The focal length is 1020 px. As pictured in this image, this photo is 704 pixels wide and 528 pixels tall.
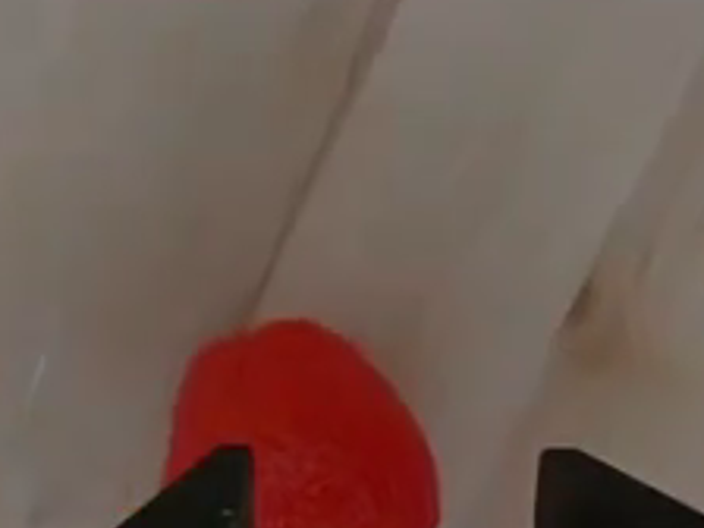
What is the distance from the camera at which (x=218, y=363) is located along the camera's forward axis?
0.156 meters

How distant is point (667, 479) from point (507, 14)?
0.083m

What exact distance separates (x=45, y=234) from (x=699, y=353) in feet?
0.360

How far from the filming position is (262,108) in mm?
161

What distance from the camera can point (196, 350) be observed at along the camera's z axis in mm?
166

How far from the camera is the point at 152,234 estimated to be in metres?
0.162

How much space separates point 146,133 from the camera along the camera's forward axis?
0.160m

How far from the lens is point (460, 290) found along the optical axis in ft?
0.551

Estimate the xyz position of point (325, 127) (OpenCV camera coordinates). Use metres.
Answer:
(-0.004, -0.021, 0.162)

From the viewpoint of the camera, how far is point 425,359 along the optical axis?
16.9cm

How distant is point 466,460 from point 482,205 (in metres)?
0.043

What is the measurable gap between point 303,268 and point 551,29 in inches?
2.12

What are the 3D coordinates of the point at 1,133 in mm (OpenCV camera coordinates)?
(-55, -20, 158)

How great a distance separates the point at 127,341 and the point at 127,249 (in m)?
0.015

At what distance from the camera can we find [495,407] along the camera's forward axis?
0.172m

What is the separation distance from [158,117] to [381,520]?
7.1 cm

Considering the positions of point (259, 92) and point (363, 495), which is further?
point (259, 92)

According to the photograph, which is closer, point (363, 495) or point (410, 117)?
point (363, 495)

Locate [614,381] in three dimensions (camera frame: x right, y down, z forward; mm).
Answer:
(44, 20, 173)

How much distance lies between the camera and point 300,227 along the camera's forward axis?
0.164 meters
